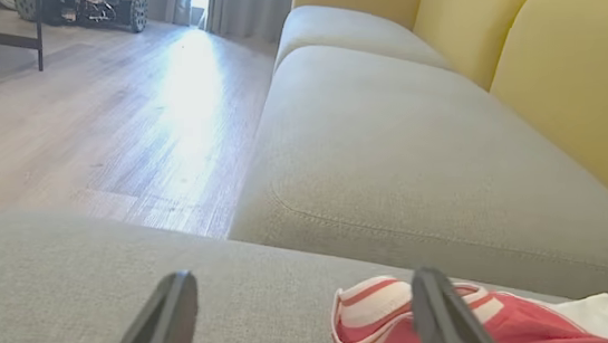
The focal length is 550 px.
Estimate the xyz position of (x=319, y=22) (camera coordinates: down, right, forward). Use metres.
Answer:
(-0.544, 0.057, 2.105)

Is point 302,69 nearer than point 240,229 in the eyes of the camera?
No

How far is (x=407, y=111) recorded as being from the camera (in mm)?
973

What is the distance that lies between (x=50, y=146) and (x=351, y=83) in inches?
32.83

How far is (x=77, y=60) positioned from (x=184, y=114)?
2.362 feet

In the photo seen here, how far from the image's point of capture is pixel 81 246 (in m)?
0.392

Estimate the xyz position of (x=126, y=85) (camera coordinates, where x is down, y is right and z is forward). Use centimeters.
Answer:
(-32.4, -67.8, 213.1)

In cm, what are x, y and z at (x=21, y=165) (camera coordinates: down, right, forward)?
(-1.3, -68.1, 131.4)

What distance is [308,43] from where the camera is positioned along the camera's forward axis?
5.867ft

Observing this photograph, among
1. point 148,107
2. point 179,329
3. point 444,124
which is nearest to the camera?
point 179,329

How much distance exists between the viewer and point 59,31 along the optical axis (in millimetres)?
2801

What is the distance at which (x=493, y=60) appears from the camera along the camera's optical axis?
1.656 meters

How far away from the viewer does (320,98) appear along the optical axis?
980mm

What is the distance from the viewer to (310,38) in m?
1.810

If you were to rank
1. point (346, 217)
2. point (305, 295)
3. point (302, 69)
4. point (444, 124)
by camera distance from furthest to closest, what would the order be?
point (302, 69) > point (444, 124) > point (346, 217) > point (305, 295)

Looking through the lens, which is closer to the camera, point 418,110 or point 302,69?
point 418,110

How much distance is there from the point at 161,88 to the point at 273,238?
169.4 centimetres

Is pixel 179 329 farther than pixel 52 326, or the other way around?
pixel 52 326

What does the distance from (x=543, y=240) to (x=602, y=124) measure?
18.90 inches

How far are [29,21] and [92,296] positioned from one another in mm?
2985

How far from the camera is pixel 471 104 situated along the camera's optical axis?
115.5 centimetres

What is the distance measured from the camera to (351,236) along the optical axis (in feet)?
1.939

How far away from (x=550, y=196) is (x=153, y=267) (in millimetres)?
540
